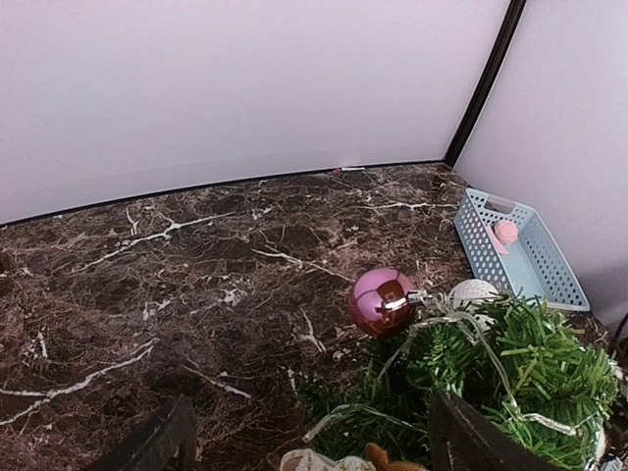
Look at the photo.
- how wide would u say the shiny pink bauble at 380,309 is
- The span of the shiny pink bauble at 380,309 from edge to edge is 0.038 m.
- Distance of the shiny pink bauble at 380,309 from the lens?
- From the viewpoint of this photo, the shiny pink bauble at 380,309 is 0.205 m away.
